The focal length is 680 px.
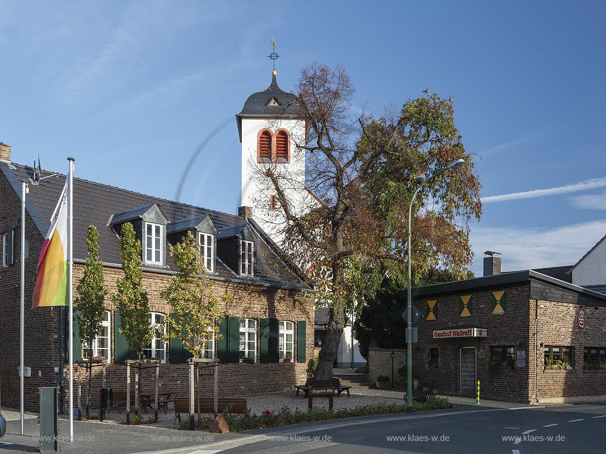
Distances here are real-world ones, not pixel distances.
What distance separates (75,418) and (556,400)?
1859 centimetres

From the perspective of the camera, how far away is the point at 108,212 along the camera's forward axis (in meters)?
25.6

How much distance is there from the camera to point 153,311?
24292 millimetres

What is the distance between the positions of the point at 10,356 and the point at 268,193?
11579mm

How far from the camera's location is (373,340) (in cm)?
3660

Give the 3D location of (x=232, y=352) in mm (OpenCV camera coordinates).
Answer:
(-2806, 4978, 26935)

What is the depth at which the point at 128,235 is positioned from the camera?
18.9 m

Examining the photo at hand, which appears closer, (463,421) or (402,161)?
(463,421)

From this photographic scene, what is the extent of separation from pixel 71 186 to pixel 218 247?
13.6m

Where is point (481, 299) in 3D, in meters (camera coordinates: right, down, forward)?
(7.63, 3.10, 29.12)

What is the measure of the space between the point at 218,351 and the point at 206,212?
693 centimetres

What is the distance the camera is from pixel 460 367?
29944mm

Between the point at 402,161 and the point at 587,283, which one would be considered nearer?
the point at 402,161

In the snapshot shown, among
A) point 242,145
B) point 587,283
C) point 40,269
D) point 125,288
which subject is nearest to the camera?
point 40,269

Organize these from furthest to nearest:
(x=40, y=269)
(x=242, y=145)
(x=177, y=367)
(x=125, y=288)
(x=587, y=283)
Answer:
(x=242, y=145)
(x=587, y=283)
(x=177, y=367)
(x=125, y=288)
(x=40, y=269)

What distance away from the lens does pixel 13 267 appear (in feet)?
76.4

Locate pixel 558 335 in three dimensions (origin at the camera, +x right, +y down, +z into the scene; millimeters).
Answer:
(10449, 4451, 27915)

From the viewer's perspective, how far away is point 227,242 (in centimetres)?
2878

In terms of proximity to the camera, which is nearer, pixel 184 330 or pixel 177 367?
pixel 184 330

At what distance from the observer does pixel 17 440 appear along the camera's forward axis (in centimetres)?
1500

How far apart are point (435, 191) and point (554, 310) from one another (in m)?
6.86

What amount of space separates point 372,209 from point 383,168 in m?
1.93

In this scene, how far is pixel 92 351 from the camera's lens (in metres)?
21.4
